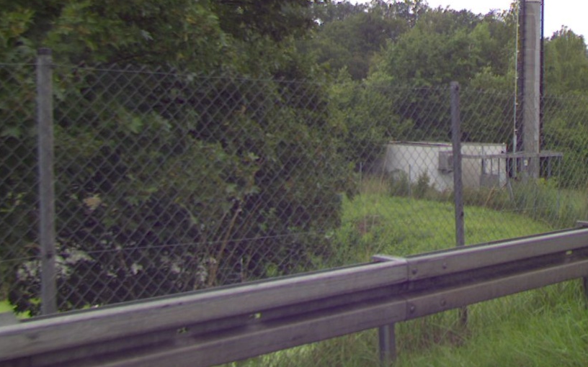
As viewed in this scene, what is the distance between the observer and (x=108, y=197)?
439 cm

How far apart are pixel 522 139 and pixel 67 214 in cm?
4377

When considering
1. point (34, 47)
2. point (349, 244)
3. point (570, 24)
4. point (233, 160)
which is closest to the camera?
point (34, 47)

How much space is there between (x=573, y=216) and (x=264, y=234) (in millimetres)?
13742

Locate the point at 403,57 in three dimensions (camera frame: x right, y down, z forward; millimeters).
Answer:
(7780, -8547, 49507)

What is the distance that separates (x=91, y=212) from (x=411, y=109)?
44.6 metres

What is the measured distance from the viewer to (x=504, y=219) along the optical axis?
31.0 m

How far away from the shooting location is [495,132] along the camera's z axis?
46415 mm

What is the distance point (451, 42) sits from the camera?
50.7 m

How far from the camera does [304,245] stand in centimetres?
3246

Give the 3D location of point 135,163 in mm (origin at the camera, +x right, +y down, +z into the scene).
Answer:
(-946, -125, 4491)

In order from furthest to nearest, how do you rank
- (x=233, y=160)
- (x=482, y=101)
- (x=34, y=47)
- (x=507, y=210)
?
(x=482, y=101) → (x=507, y=210) → (x=233, y=160) → (x=34, y=47)

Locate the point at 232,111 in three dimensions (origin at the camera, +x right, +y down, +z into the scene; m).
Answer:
(-0.48, -0.57, 5.86)

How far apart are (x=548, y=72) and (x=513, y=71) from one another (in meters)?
5.75

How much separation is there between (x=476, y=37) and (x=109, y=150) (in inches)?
2129

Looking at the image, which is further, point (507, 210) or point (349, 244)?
point (507, 210)

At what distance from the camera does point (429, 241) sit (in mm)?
26019

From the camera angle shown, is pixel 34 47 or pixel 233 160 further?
pixel 233 160

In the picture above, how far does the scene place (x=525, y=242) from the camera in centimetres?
2528

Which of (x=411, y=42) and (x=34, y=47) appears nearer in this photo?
(x=34, y=47)

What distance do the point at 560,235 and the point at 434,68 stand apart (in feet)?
76.0

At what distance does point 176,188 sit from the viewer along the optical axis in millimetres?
4342

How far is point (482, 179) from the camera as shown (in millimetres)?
42421
